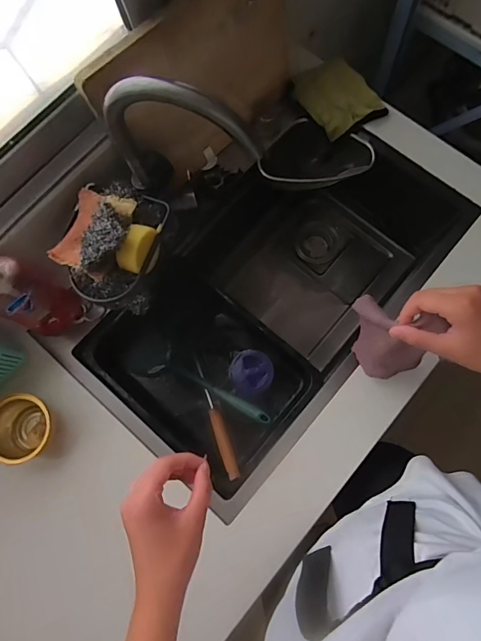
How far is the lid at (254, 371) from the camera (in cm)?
75.1
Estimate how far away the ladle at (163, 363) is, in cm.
71.5
